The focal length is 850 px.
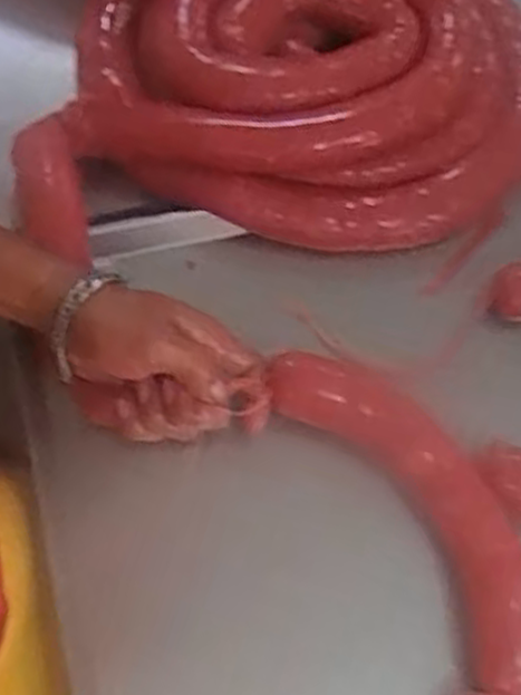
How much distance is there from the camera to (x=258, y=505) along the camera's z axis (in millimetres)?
523

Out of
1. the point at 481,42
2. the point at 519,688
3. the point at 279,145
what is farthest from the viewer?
the point at 481,42

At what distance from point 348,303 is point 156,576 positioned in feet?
0.695

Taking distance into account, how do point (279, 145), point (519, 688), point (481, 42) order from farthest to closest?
point (481, 42) > point (279, 145) > point (519, 688)

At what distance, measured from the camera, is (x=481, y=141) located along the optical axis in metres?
0.581

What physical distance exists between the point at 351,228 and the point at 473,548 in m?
0.217

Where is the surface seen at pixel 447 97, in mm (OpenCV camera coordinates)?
(126, -168, 567)

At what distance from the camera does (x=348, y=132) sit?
551 millimetres

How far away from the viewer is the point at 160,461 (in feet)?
1.735

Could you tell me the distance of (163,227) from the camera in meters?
0.559

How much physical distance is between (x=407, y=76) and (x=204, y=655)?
382mm

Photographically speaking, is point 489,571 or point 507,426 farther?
point 507,426

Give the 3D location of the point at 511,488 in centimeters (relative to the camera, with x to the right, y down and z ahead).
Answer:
(15.1, 8.4, 51.3)

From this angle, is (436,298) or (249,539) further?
(436,298)

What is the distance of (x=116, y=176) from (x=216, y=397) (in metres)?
0.171

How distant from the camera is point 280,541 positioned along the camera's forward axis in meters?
0.518

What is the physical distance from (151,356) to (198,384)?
3.1 centimetres

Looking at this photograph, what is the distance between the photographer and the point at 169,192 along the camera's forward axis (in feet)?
1.847

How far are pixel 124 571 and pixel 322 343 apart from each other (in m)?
0.189

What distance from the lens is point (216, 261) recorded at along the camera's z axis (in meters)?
0.565

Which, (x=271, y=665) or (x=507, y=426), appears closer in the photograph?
(x=271, y=665)

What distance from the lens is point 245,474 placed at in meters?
0.525

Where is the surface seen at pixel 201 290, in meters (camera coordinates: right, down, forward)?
(-0.039, -0.037, 0.558)
